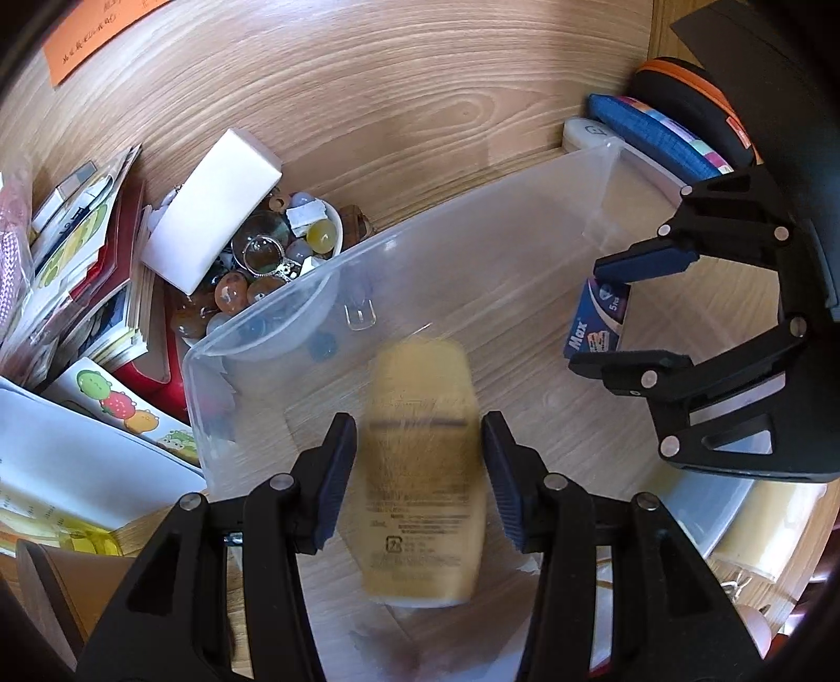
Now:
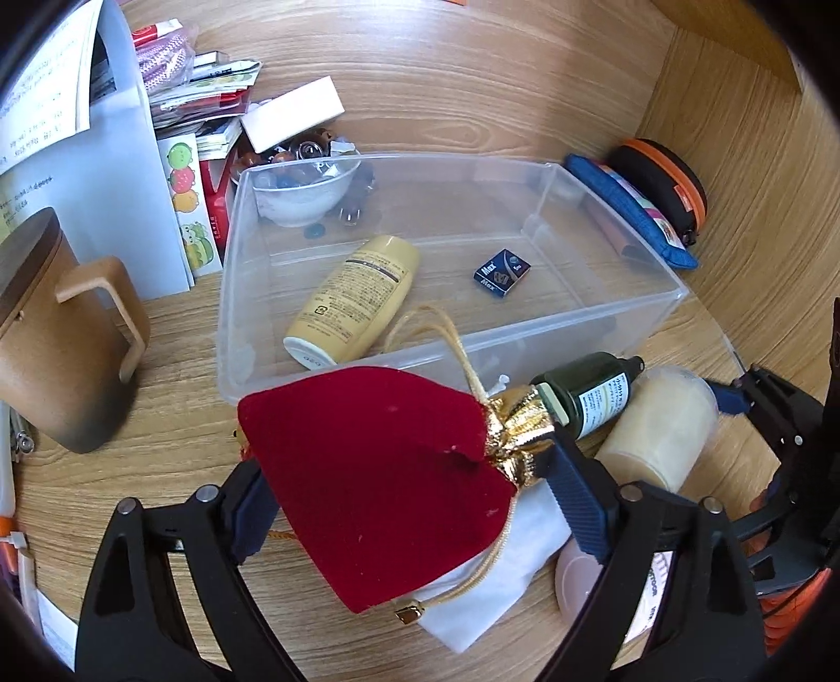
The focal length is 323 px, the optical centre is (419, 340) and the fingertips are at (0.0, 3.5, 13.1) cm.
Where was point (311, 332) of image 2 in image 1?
[405, 586]
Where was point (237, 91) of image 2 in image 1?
[100, 253]
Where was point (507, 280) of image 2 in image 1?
[609, 339]
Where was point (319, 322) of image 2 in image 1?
[406, 566]
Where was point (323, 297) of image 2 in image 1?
[382, 519]
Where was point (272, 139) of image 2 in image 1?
[200, 268]
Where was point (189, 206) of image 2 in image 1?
[150, 424]
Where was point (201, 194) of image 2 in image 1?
[151, 408]
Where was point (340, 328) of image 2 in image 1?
[438, 558]
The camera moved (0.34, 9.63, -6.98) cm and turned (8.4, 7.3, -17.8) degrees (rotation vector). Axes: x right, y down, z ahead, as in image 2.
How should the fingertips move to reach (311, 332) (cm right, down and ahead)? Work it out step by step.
In image 1: (405, 586)
Lens distortion: too large to triangulate
Depth ≈ 15.1 cm
Right of the camera ≈ -5.2 cm
Down from the camera ≈ -0.4 cm
From the fingertips = (right, down, depth) - fingertips = (-5.2, -0.4, 15.1) - (0.0, 3.5, 13.1) = (-5.2, -3.9, 2.0) cm
Between the fingers? no
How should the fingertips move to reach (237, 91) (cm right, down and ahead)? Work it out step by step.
In image 1: (100, 253)
Lens distortion: too large to triangulate
Depth ≈ 12.2 cm
Right of the camera ≈ -10.6 cm
Down from the camera ≈ -14.5 cm
From the fingertips = (right, down, depth) - fingertips = (-10.6, -14.5, 12.2) - (0.0, 3.5, 13.1) = (-10.6, -18.0, -0.9) cm
Between the fingers? no
